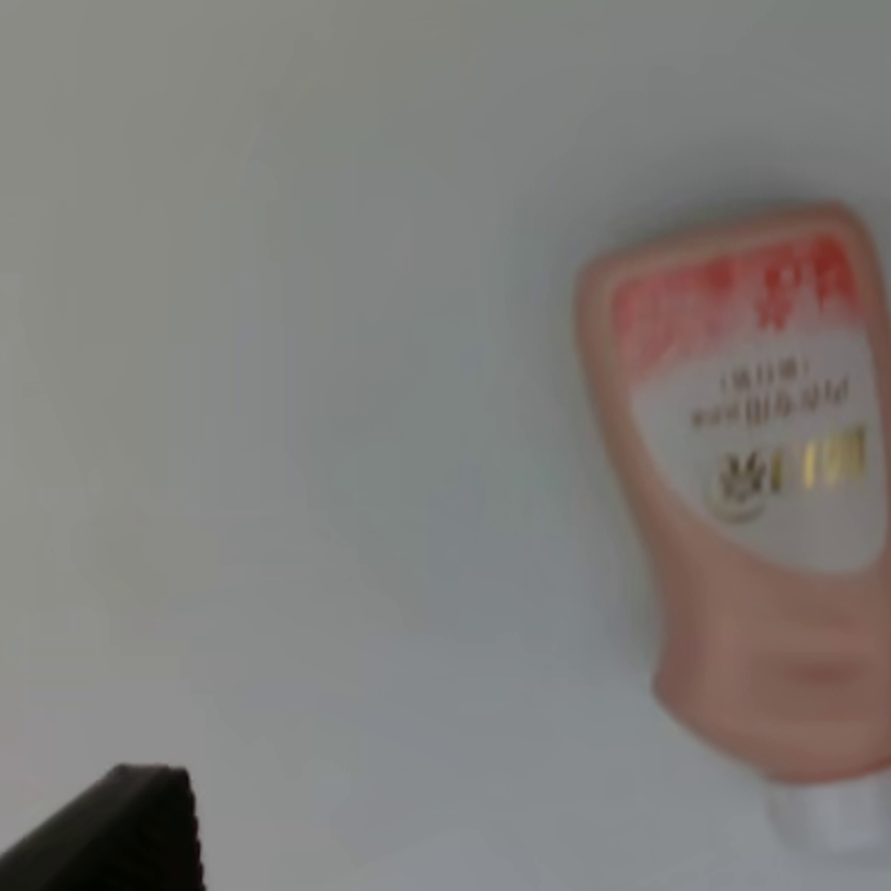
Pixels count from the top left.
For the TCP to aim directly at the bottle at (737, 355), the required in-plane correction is 1.7 centimeters right and 0.3 centimeters up.
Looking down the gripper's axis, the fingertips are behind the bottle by 11.5 centimeters.
